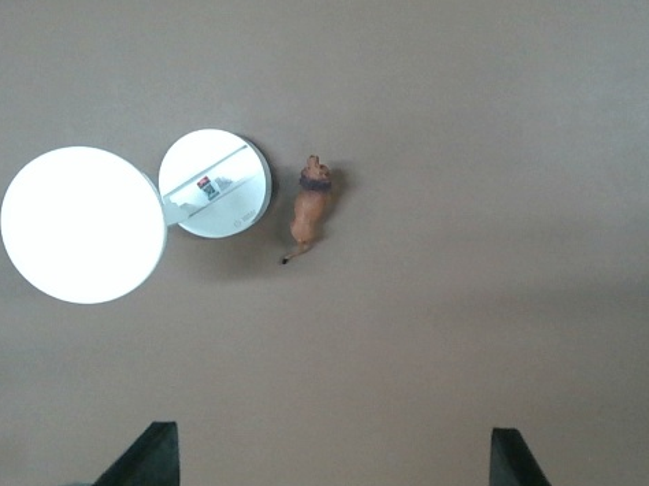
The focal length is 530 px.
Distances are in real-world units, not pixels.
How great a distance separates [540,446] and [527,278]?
8.40 inches

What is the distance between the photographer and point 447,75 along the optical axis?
23.22 inches

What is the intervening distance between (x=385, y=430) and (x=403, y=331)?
12.7 centimetres

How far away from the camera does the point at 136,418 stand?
66.7cm

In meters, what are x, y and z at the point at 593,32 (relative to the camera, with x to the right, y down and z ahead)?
(0.299, -0.235, 0.571)

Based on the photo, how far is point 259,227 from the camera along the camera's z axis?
2.058ft

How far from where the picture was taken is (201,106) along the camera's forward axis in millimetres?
616

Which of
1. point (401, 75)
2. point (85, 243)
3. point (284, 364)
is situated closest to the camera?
point (85, 243)

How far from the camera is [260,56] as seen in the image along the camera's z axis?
605 mm

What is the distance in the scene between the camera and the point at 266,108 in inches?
24.05

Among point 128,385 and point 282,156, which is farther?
point 128,385

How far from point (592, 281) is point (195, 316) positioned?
47.4cm

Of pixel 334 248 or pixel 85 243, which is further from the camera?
pixel 334 248

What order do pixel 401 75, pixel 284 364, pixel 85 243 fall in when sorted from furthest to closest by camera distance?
pixel 284 364, pixel 401 75, pixel 85 243

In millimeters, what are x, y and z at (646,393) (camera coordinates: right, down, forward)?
(394, 184, 610)

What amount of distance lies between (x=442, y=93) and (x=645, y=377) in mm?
419

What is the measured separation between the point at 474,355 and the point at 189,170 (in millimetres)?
391

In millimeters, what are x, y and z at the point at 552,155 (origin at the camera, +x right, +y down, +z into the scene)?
(261, -101, 590)

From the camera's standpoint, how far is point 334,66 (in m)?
0.599

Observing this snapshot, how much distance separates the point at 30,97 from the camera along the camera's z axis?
0.631 metres

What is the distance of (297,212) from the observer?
1.870ft

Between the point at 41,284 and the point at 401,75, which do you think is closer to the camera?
the point at 41,284

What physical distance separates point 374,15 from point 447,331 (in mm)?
370
